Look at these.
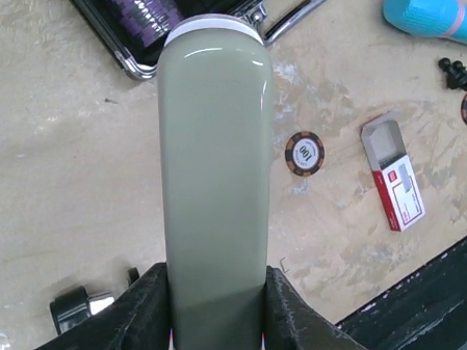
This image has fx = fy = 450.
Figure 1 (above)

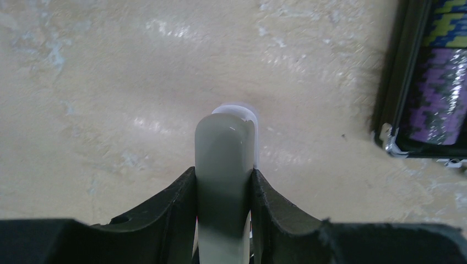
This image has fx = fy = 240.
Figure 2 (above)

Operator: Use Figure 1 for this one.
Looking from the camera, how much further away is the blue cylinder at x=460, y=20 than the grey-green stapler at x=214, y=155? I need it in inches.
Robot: 12.2 inches, approximately.
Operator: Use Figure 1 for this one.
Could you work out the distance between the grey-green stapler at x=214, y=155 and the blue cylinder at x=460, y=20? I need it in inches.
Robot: About 15.9 inches apart.
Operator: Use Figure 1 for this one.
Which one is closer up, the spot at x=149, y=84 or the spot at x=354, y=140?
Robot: The spot at x=149, y=84, it seems.
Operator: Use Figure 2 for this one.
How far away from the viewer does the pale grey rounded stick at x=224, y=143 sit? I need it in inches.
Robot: Maybe 4.5 inches.
